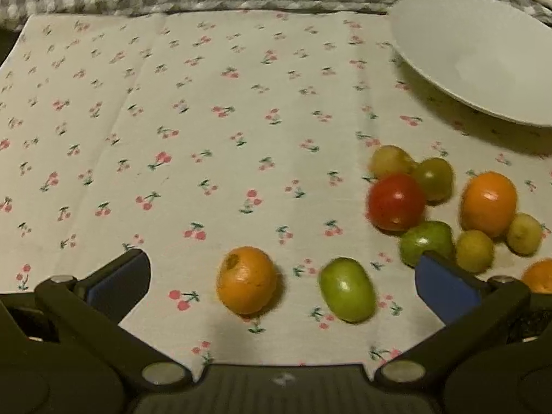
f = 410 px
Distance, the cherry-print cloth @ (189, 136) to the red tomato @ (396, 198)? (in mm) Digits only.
159
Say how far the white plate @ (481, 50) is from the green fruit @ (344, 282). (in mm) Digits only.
303
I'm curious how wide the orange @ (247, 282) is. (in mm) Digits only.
32
